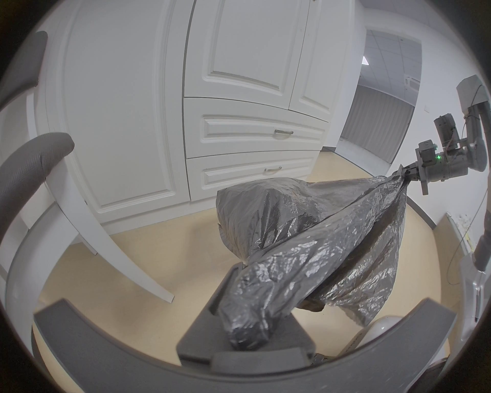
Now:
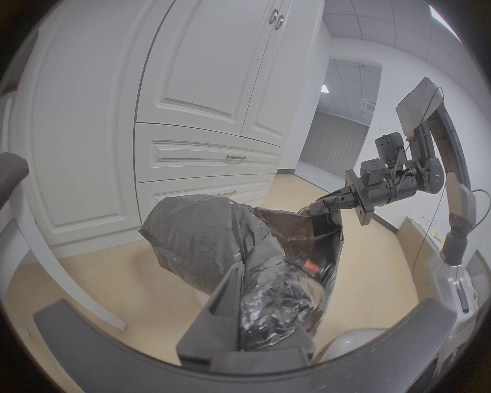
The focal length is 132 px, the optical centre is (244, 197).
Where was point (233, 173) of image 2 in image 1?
[280, 149]
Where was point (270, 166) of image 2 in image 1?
[316, 143]
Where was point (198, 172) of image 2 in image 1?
[247, 147]
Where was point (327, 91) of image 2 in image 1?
[367, 63]
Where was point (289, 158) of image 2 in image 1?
[332, 135]
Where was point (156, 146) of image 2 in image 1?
[206, 121]
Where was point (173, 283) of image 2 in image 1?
[221, 256]
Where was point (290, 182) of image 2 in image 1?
[330, 160]
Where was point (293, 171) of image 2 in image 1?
[334, 149]
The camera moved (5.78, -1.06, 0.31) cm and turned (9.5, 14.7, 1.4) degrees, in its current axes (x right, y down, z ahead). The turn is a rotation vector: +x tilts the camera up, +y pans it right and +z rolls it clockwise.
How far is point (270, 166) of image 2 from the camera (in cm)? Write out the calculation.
In image 1: (316, 143)
Lens distortion: too large to triangulate
Estimated depth ~ 81.7 cm
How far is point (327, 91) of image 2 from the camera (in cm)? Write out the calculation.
In image 1: (367, 63)
Lens distortion: too large to triangulate
Estimated depth ~ 321.2 cm
